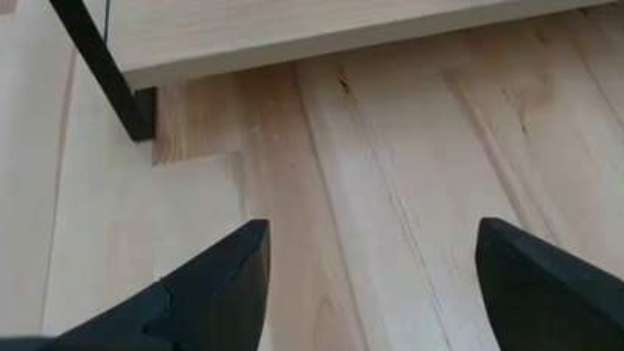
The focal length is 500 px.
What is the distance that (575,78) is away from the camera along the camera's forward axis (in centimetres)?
25.8

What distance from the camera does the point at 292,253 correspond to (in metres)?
0.21

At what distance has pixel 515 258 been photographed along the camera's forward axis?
0.09 m

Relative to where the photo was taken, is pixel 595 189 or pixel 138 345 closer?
pixel 138 345

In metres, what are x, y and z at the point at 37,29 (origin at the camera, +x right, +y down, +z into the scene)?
(-0.169, -0.090, 0.312)

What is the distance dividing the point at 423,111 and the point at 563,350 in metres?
0.19

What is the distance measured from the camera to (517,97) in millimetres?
254

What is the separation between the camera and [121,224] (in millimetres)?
228

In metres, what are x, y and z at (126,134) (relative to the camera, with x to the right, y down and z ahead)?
(-0.093, -0.021, 0.258)

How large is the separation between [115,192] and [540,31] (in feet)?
0.80

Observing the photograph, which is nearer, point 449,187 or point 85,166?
point 449,187

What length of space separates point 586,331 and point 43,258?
216 millimetres

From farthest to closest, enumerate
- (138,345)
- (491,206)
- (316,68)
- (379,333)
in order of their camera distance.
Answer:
(316,68), (491,206), (379,333), (138,345)

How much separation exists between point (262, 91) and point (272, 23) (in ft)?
0.15

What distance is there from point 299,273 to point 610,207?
138 millimetres

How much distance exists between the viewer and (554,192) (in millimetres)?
220

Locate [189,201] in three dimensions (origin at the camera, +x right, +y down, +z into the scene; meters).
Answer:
(-0.055, 0.012, 0.232)

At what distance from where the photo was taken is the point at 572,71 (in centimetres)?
26.2

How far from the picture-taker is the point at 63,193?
0.24 m

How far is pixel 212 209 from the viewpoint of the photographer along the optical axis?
0.23m

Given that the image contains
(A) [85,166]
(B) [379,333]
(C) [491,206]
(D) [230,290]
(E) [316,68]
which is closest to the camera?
(D) [230,290]

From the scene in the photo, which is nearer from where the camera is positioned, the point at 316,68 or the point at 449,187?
the point at 449,187

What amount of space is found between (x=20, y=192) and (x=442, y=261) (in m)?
0.20
